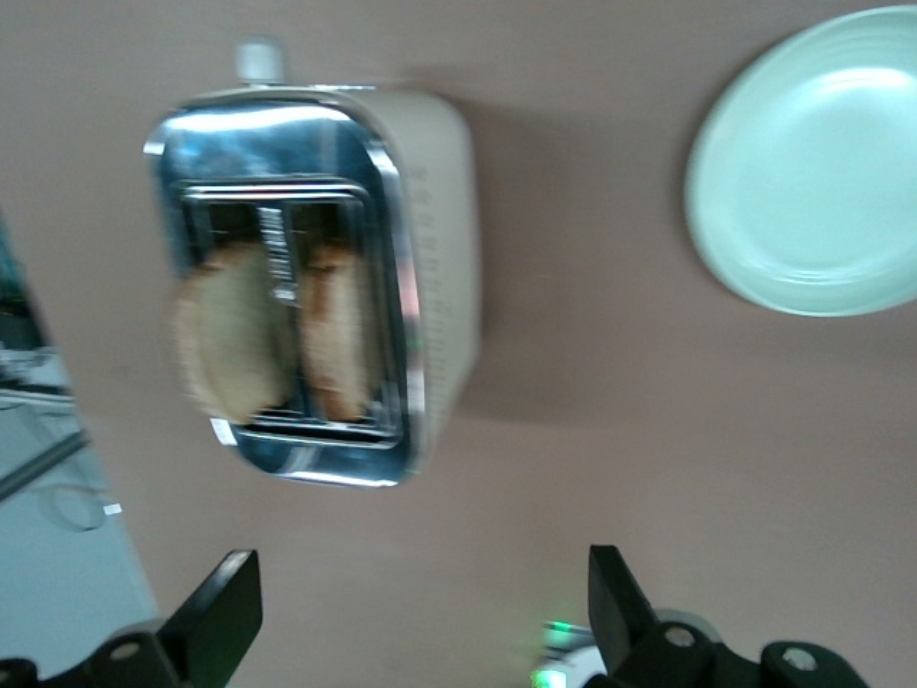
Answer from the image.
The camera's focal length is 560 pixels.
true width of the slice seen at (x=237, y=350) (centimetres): 6
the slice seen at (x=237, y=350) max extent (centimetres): 10
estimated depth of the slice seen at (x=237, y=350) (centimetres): 33
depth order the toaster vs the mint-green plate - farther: mint-green plate
